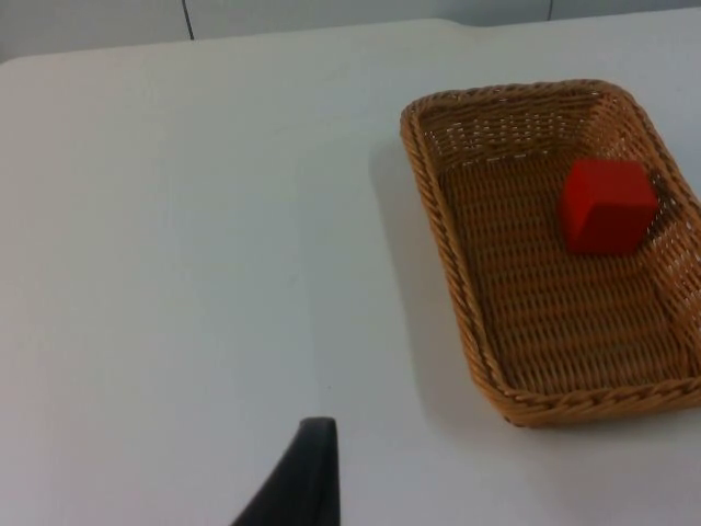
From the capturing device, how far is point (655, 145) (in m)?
0.519

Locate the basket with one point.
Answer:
(438, 252)

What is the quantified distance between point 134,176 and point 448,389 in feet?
1.118

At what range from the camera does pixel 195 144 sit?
630 millimetres

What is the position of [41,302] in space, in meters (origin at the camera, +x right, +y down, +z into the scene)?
(-0.235, 0.021, 0.509)

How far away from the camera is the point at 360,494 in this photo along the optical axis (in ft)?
1.335

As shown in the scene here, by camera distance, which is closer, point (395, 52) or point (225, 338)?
point (225, 338)

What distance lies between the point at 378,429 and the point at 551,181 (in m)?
0.268

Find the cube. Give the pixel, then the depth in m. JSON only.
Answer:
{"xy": [605, 207], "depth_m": 0.474}

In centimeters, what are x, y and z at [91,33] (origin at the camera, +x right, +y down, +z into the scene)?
(-28.6, -26.3, 73.7)

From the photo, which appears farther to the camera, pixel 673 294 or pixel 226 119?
pixel 226 119

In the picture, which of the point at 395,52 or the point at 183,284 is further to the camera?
the point at 395,52

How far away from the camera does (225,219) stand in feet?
1.848

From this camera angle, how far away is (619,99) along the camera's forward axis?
554 millimetres

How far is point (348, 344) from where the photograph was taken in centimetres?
47.8

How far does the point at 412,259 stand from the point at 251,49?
347 mm

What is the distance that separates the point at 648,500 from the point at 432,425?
133 millimetres

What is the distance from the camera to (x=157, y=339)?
485 mm

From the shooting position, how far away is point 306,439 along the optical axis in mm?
134
